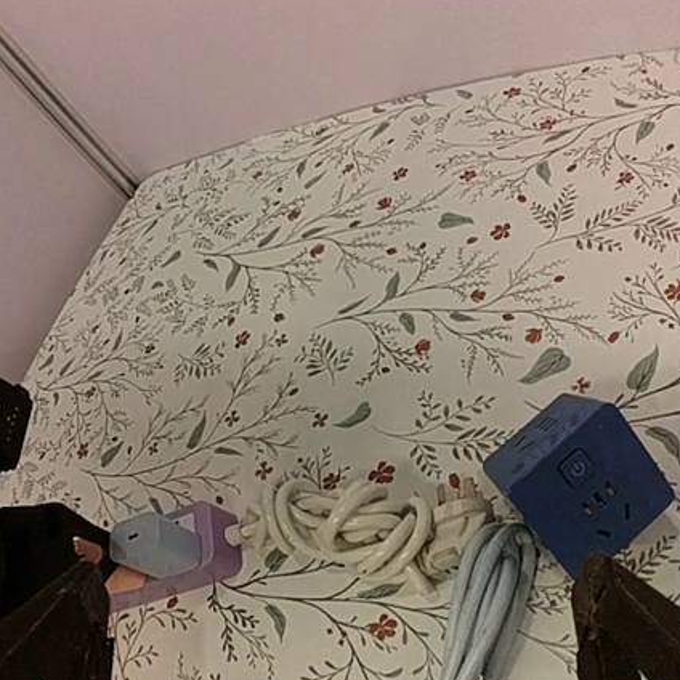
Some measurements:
Operator: If the camera turned toward the blue cube socket and badly overshot, from which edge of the view would the blue cube socket leave, left or right?
Robot: left
Operator: In a 1x2 grid whose cells are indexed by increasing x, which cell contains the blue cube socket, column 0 or column 1?
Robot: column 1
